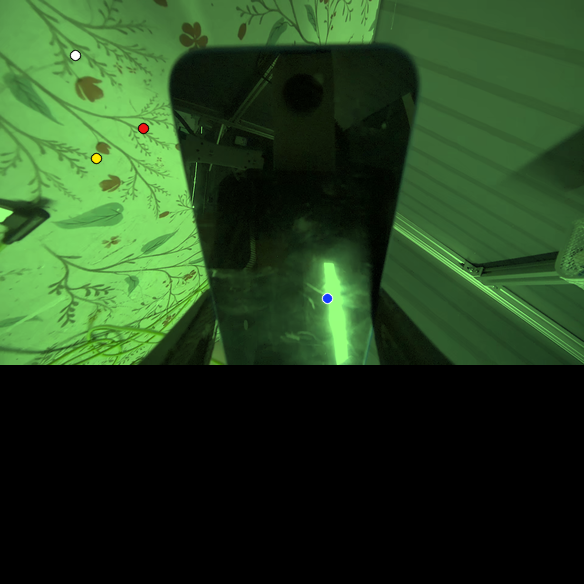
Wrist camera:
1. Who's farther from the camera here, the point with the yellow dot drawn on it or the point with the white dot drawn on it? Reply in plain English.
It would be the point with the yellow dot drawn on it.
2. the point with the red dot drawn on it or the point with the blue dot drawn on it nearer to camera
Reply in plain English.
The point with the blue dot drawn on it, by the look of it.
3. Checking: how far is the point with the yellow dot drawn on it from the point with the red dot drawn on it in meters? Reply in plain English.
Estimated: 0.029 m.
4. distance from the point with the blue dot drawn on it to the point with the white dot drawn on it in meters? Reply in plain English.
0.146 m
